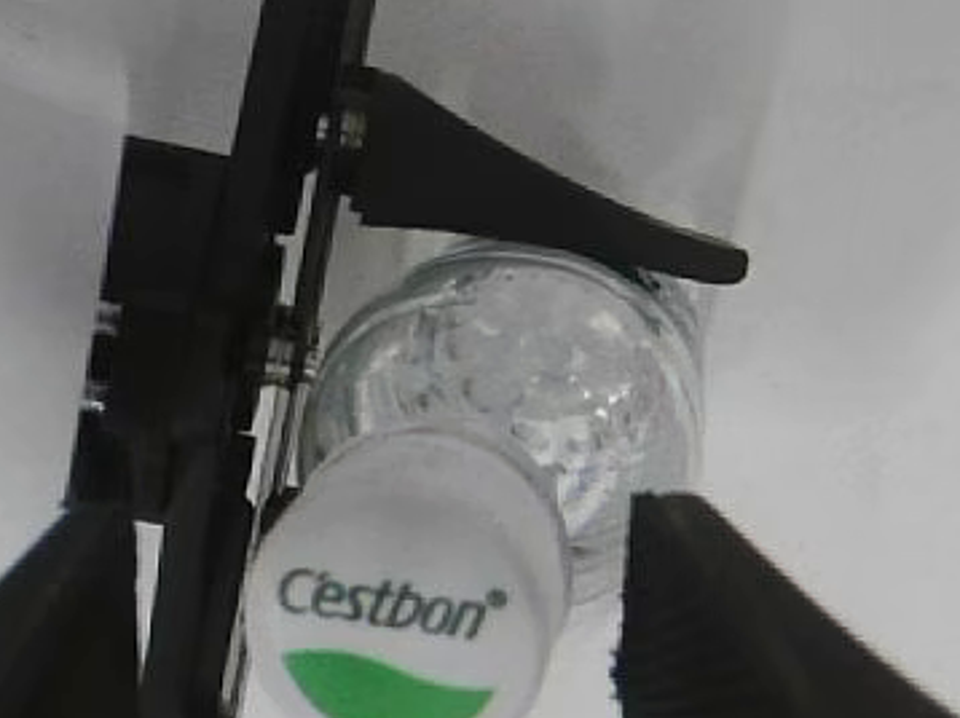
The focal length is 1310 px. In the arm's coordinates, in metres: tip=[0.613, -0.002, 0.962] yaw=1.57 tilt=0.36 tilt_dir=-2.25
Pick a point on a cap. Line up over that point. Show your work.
Cap: at (408, 630)
Going straight down, the gripper lands at: (407, 563)
Gap right in the picture ≈ 0.000 m
Gap up in the picture ≈ -0.007 m
Picture right, in the arm's axes = (cos(yaw), sin(yaw)) = (cos(1.57), sin(1.57)) = (0.001, 1.000)
Picture up, in the arm's axes = (-sin(yaw), cos(yaw)) = (-1.000, 0.001)
Move = gap right * picture right + gap up * picture up = 0.000 * (0.001, 1.000) + (-0.007) * (-1.000, 0.001) = (0.007, 0.000) m
Target = tip + move = (0.613, -0.002) + (0.007, 0.000) = (0.620, -0.002) m
Length of the move = sqrt(0.007^2 + 0.000^2) = 0.007 m
Lined up before the move (within 0.02 m)? 0.007 < 0.02, so yes
